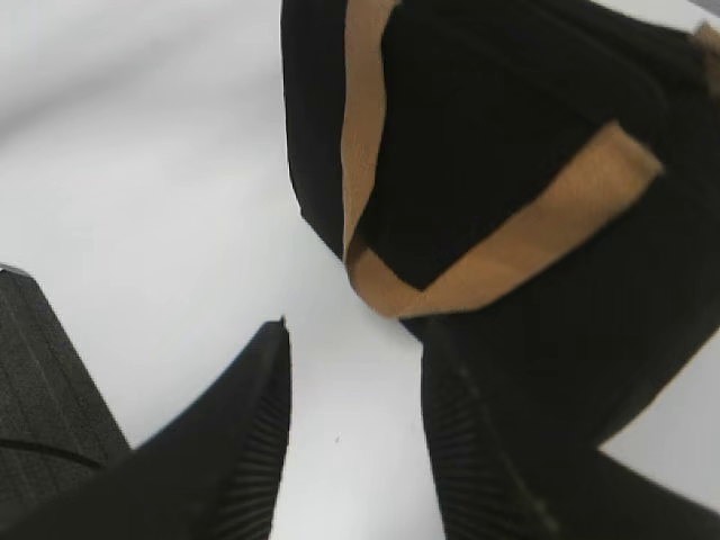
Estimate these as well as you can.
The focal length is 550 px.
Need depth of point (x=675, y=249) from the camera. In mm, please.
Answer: It's 195 mm away.
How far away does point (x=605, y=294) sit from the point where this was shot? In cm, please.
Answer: Close to 21.6 cm.
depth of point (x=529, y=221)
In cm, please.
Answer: Looks like 23.1 cm.
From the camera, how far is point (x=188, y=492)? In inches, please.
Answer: 2.5 in or so.
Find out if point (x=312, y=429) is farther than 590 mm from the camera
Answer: no
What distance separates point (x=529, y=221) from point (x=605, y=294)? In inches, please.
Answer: Roughly 1.6 in.
